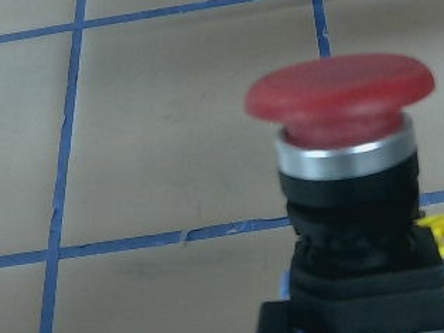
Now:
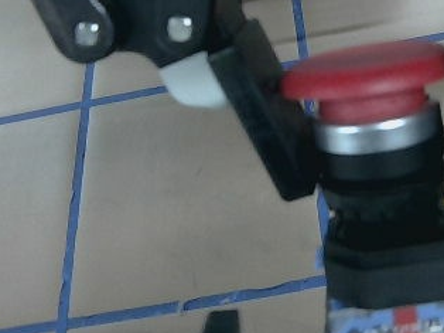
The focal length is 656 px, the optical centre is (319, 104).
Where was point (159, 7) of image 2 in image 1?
moved
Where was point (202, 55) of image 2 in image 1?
moved
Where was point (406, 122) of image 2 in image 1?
moved
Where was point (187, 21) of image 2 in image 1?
moved
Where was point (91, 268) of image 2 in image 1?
[85, 195]
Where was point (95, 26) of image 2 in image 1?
moved
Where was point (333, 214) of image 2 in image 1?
on the gripper
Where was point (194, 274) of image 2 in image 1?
[198, 202]
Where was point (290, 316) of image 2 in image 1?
hidden
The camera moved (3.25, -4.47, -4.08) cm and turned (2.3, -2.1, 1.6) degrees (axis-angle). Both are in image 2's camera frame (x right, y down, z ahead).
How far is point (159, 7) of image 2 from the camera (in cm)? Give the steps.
In image 1: it moved, so can't triangulate
Depth ≈ 13.9 cm
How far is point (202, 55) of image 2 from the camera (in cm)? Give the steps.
In image 1: it moved, so can't triangulate
Depth ≈ 14.4 cm
